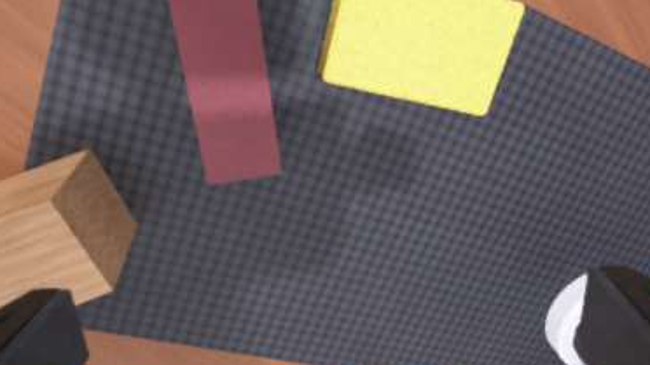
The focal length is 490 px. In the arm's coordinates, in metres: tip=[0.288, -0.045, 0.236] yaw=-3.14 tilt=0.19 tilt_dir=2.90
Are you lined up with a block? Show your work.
Block: pixel (224, 68)
Where the gripper would land: (270, 68)
Gap right in the image ≈ -0.022 m
Gap up in the image ≈ 0.011 m
Image right, in the arm's axes = (cos(yaw), sin(yaw)) = (cos(-3.14), sin(-3.14)) = (-1.000, -0.002)
Image up, in the arm's axes = (-sin(yaw), cos(yaw)) = (0.002, -1.000)
Move = gap right × image right + gap up × image up = -0.022 × (-1.000, -0.002) + 0.011 × (0.002, -1.000) = (0.022, -0.011) m
New position = tip + move = (0.288, -0.045) + (0.022, -0.011) = (0.310, -0.056) m
Length of the move = √(0.022² + (-0.011)²) = 0.025 m
Lined up (within 0.02 m)? 0.025 ≥ 0.02, so no
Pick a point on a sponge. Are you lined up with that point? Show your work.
Sponge: pixel (414, 35)
Where the gripper would land: (270, 68)
Gap right in the image ≈ 0.073 m
Gap up in the image ≈ 0.017 m
Image right, in the arm's axes = (cos(yaw), sin(yaw)) = (cos(-3.14), sin(-3.14)) = (-1.000, -0.002)
Image up, in the arm's axes = (-sin(yaw), cos(yaw)) = (0.002, -1.000)
Move = gap right × image right + gap up × image up = 0.073 × (-1.000, -0.002) + 0.017 × (0.002, -1.000) = (-0.073, -0.017) m
New position = tip + move = (0.288, -0.045) + (-0.073, -0.017) = (0.215, -0.062) m
Length of the move = √((-0.073)² + (-0.017)²) = 0.075 m
Lined up (within 0.02 m)? 0.075 ≥ 0.02, so no
